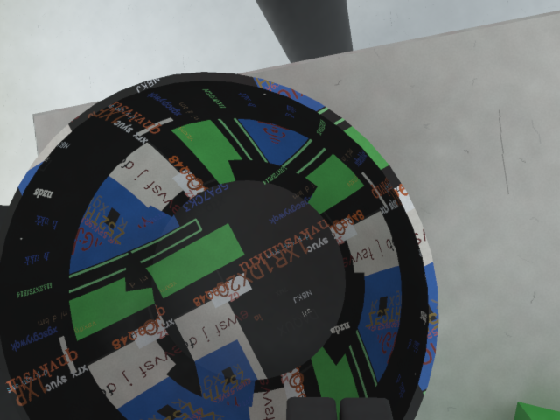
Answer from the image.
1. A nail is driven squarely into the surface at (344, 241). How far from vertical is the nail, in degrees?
48 degrees.
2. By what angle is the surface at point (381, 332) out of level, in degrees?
60 degrees.
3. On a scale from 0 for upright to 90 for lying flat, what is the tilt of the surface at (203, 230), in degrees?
90 degrees.
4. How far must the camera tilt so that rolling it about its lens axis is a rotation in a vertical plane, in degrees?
80 degrees.
